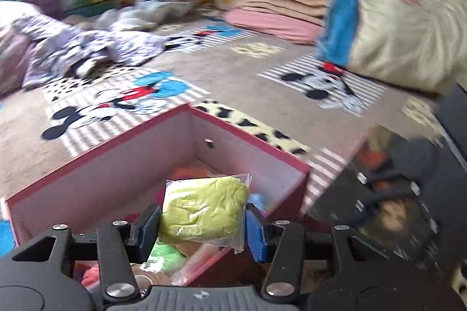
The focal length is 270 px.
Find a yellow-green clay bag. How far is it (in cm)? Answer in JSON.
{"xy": [204, 210], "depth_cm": 13.8}
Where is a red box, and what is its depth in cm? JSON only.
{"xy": [116, 171], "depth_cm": 33.8}
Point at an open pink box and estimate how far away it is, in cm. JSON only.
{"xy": [253, 146], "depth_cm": 31.1}
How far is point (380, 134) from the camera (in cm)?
40.8
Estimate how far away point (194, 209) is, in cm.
13.8
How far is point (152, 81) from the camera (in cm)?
71.0
